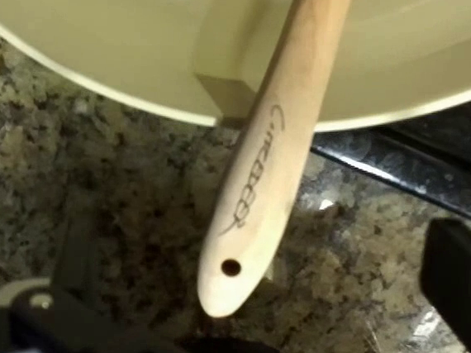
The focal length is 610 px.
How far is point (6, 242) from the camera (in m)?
0.36
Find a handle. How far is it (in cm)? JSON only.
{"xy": [263, 178], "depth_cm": 17.5}
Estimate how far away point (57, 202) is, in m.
0.35
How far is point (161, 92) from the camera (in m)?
0.20
